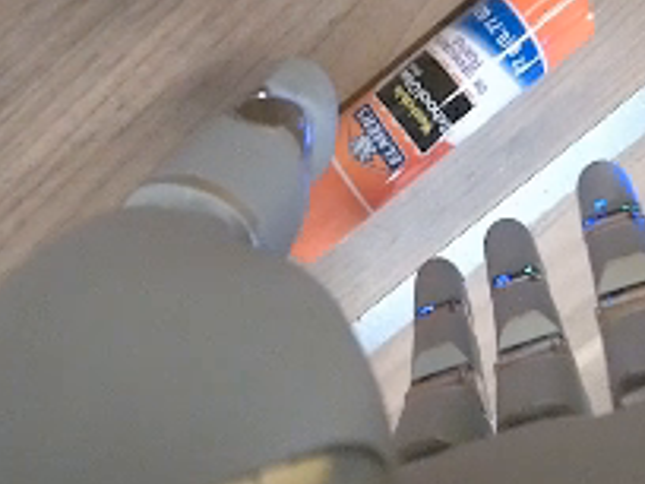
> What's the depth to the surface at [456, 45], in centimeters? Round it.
19 cm
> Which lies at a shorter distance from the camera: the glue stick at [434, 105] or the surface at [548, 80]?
the glue stick at [434, 105]
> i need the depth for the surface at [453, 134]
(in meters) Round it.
0.20 m
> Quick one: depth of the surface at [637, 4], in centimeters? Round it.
22 cm
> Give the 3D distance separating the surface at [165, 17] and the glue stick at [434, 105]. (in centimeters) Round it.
7 cm
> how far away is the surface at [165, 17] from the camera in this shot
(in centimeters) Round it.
18 cm
